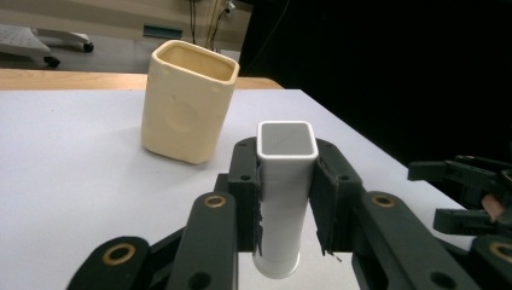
From the camera's view, is it untrue that the cup near (x=192, y=75) is not to the right of the white plastic tube near (x=286, y=149)?
1: no 2: yes
1: no
When painting this scene from back to front, would the cup near (x=192, y=75) be painted before the white plastic tube near (x=286, y=149)?
1: no 2: yes
2: yes
Sweeping a sheet leftward across the whole view, which ends up covered first: the cup near (x=192, y=75) or the white plastic tube near (x=286, y=149)?
1: the cup 2: the white plastic tube
2: the white plastic tube
Suppose the wrist-camera picture is spun 180 degrees. Of the cup near (x=192, y=75) or the white plastic tube near (x=286, y=149), which ends up closer to the image's top?
1: the white plastic tube 2: the cup
1: the white plastic tube
Would the cup near (x=192, y=75) need a longer hook than the white plastic tube near (x=286, y=149) to pull it in to the camera?
1: no 2: yes
2: yes
